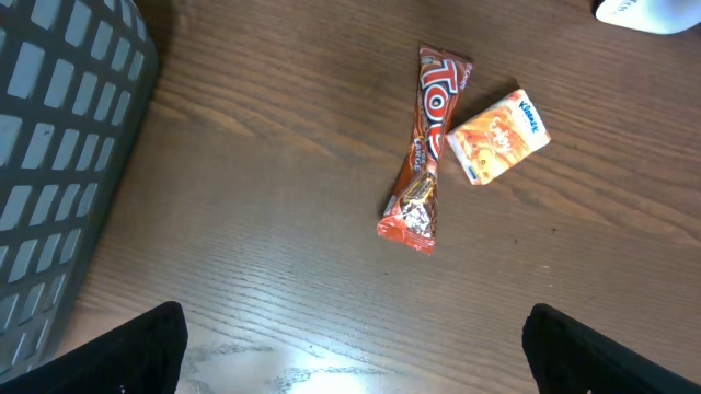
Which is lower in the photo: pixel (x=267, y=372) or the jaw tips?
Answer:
pixel (x=267, y=372)
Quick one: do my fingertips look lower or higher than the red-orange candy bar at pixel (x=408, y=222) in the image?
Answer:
lower
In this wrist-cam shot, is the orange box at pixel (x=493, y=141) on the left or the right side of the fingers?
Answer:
right
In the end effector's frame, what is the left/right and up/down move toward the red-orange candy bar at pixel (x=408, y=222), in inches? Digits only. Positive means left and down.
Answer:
[-1.8, 3.1]
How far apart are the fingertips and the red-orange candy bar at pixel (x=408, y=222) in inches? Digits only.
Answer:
8.4
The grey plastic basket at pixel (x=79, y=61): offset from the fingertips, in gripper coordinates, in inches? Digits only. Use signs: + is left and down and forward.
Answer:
[6.2, -2.1, 5.7]
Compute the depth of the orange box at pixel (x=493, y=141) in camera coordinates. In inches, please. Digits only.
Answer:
11.8
